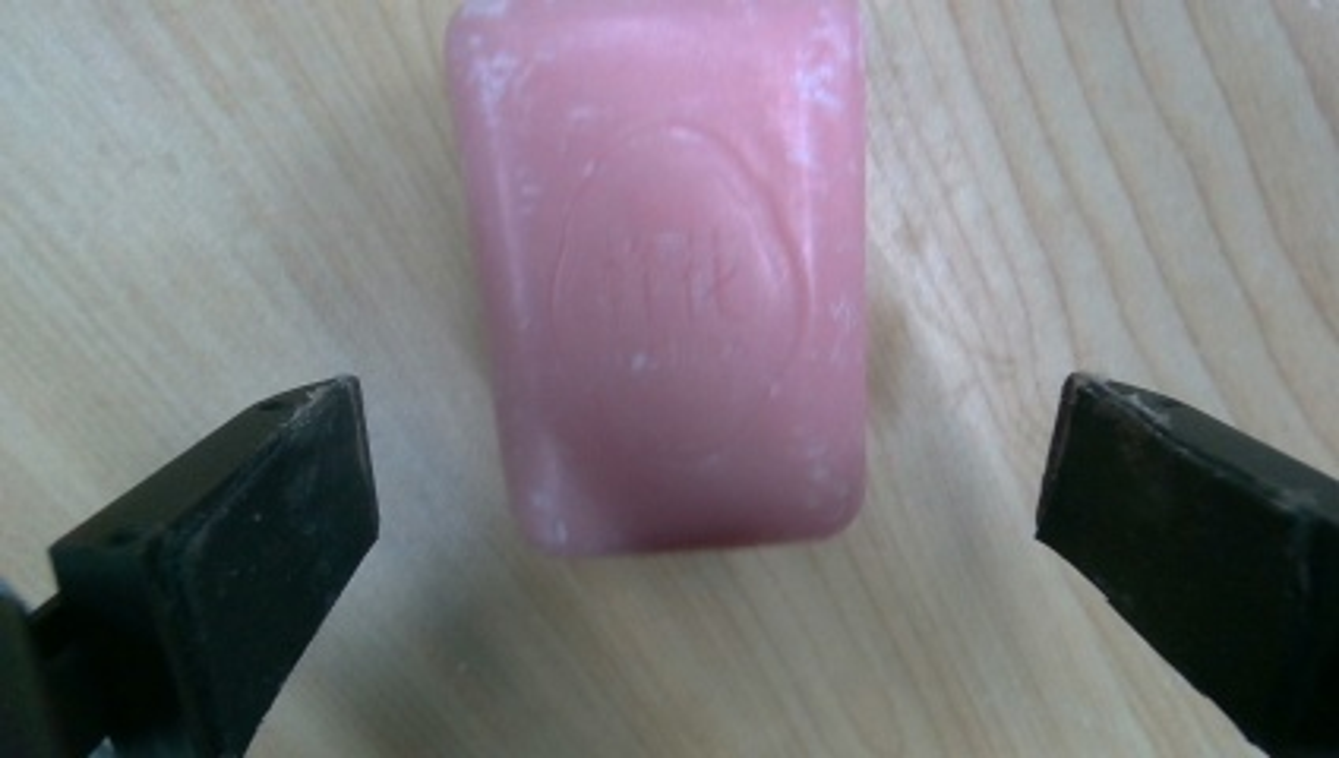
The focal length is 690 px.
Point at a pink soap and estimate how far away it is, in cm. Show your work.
Location: (661, 115)
Endpoints: (481, 277), (863, 277)
Size in pixels = 863 - 481 = 382 px
Real size ≈ 4.8 cm
Distance from the camera = focal length * real size / size in pixels = 690 * 4.8 / 382 = 8.7 cm
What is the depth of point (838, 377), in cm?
9.0
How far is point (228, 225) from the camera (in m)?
0.111
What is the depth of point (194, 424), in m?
0.119
